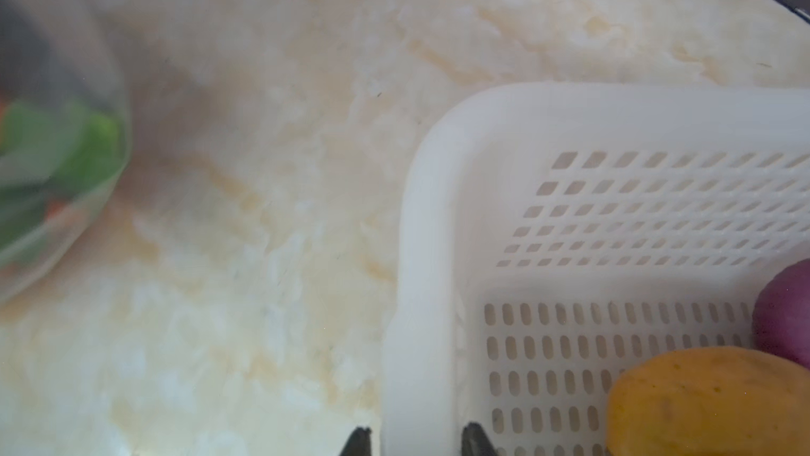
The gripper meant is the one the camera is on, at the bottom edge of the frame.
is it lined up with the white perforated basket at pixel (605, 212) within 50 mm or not No
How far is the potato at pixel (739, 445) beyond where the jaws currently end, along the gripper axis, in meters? Roughly 0.019 m
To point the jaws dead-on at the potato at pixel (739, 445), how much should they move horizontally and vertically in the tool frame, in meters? Right 0.115 m, down 0.029 m
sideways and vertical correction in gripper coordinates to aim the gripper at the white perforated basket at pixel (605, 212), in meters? Right 0.079 m, up 0.032 m
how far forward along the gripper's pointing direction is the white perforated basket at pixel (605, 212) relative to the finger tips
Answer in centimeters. Roughly 7.2 cm
